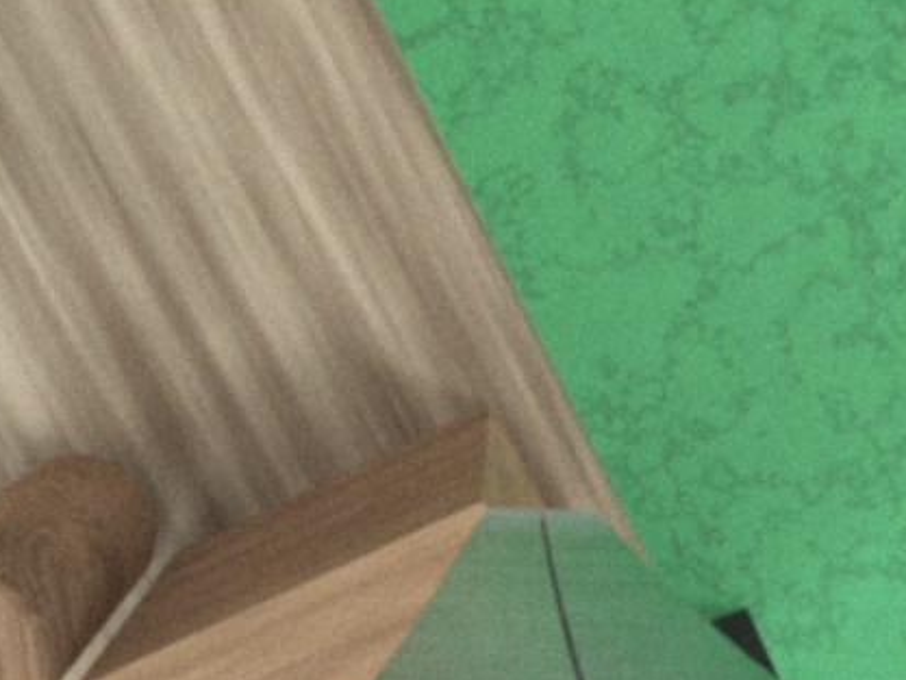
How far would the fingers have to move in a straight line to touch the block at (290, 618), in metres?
0.071

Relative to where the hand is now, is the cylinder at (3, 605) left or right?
left

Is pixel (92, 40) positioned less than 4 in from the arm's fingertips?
no

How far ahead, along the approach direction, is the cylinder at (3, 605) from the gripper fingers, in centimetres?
4.2

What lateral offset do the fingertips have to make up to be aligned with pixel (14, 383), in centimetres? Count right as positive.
-12.4

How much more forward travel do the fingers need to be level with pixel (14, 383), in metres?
0.100

